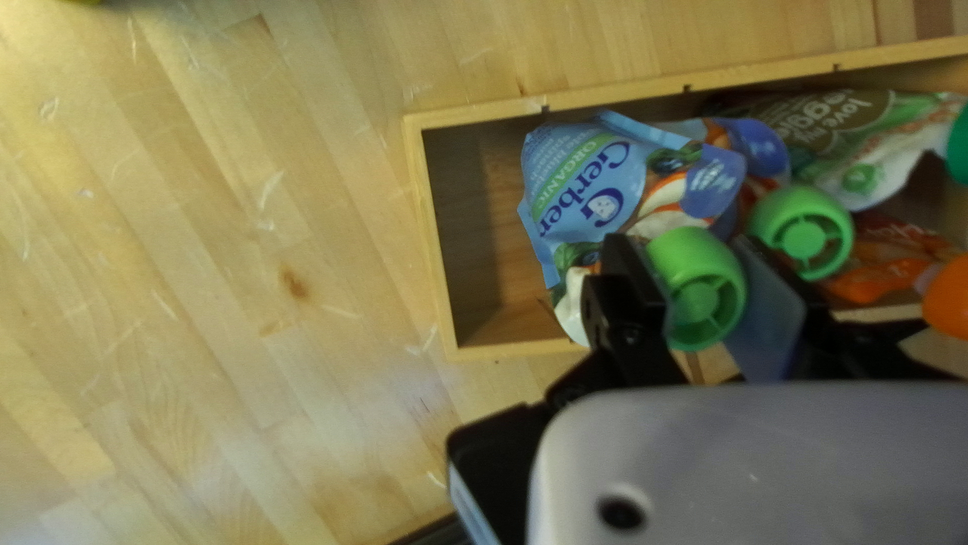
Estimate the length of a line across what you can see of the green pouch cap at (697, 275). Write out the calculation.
Real span ≈ 3.4 cm
Endpoints: (686, 226), (714, 344)
Apparent span = √((714 − 686)² + (344 − 226)²) = 121 px
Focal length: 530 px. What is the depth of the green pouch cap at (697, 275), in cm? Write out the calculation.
Depth = focal length × real span ÷ apparent span = 530 × 3.4 ÷ 121 = 14.9 cm
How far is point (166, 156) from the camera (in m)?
0.277
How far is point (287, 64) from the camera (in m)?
0.276
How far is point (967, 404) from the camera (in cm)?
8.5
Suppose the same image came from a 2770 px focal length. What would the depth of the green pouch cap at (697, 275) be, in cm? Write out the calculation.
Depth = focal length × real span ÷ apparent span = 2770 × 3.4 ÷ 121 = 77.8 cm
